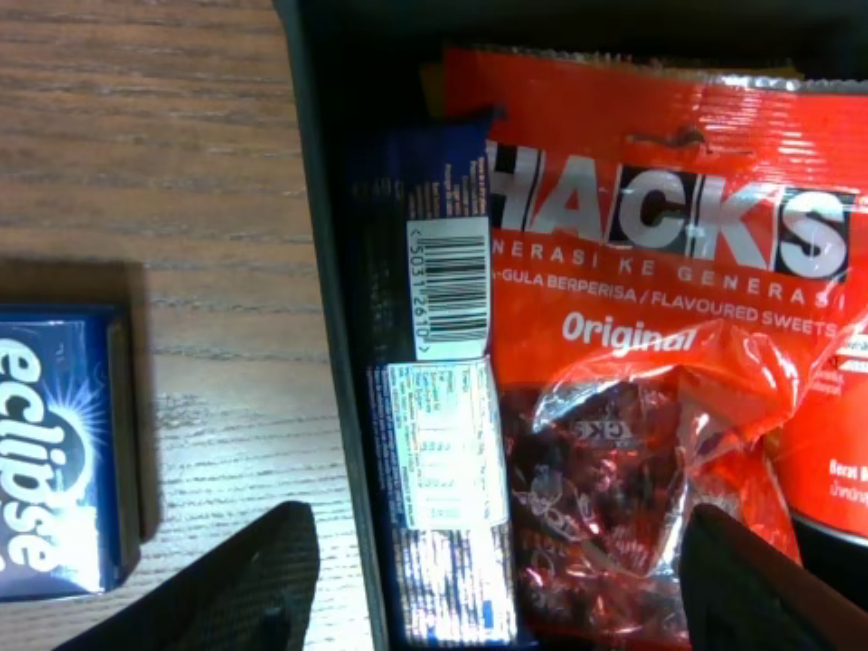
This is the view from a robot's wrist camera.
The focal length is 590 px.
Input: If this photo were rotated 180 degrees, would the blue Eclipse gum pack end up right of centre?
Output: yes
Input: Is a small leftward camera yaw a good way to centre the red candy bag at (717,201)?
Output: no
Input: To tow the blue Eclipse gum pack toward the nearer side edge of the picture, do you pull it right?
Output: no
